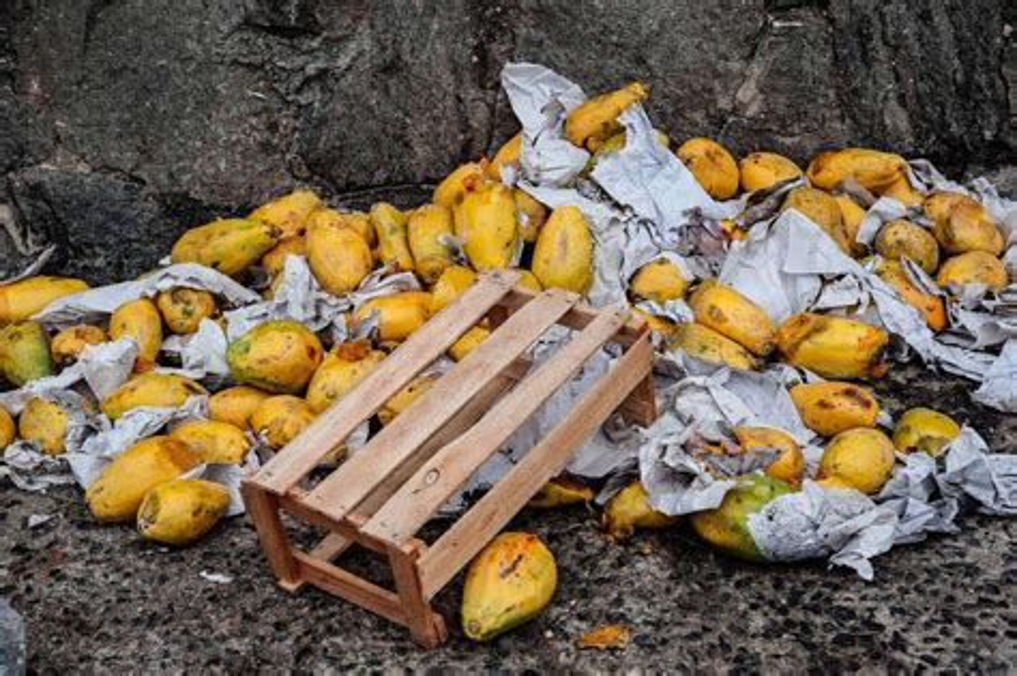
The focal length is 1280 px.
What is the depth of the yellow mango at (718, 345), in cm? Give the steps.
Edges: (670, 333), (756, 363)
Real size ≈ 24.0 cm
Size in the image = √((756 - 670)² + (363 - 333)²) = 91 px
Distance = focal length · real size / size in the image = 1280 · 24.0 / 91 = 337.6 cm
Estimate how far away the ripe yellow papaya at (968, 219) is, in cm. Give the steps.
Edges: (926, 197), (1001, 253)
Real size ≈ 27.6 cm
Size in the image = √((1001 - 926)² + (253 - 197)²) = 94 px
Distance = focal length · real size / size in the image = 1280 · 27.6 / 94 = 375.8 cm
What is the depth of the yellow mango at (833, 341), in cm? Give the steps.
Edges: (776, 339), (885, 352)
Real size ≈ 28.8 cm
Size in the image = √((885 - 776)² + (352 - 339)²) = 110 px
Distance = focal length · real size / size in the image = 1280 · 28.8 / 110 = 335.1 cm
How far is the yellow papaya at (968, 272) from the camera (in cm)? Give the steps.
Edges: (937, 271), (1007, 274)
Real size ≈ 20.1 cm
Size in the image = √((1007 - 937)² + (274 - 271)²) = 70 px
Distance = focal length · real size / size in the image = 1280 · 20.1 / 70 = 367.5 cm
